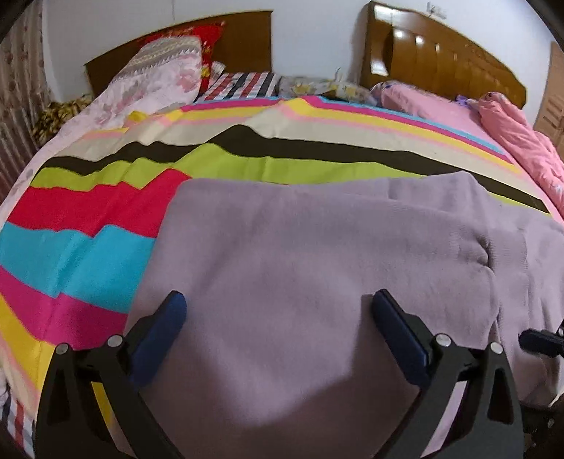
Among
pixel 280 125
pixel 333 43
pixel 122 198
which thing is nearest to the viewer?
pixel 122 198

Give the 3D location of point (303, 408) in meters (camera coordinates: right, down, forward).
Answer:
(0.009, 0.075, 0.073)

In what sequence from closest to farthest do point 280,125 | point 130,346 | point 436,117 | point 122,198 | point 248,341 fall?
point 130,346 → point 248,341 → point 122,198 → point 280,125 → point 436,117

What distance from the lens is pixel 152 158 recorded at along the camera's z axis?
21.9cm

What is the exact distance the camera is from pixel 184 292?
0.106 meters

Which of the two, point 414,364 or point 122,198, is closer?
point 414,364

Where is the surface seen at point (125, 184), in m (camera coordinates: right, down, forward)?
(-0.157, -0.045, 0.183)

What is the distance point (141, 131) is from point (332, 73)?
4.764 ft

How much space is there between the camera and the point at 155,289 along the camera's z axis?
10.6 cm

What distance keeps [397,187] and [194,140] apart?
0.757ft

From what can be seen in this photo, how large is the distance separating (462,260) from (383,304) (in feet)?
0.250

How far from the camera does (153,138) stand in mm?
253

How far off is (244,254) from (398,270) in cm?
8.7

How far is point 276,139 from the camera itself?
25.1cm

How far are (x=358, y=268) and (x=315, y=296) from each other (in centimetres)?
2.9

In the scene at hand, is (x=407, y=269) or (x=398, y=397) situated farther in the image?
(x=407, y=269)

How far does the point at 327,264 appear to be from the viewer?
0.116m

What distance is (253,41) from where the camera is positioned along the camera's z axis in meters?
1.042

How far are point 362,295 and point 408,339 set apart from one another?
3.9 centimetres

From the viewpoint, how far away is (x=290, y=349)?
9.0 cm

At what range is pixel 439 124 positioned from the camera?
37.2 cm

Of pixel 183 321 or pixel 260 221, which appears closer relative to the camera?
pixel 183 321

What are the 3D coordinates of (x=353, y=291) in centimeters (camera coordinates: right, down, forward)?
(3.6, 3.1, 10.7)
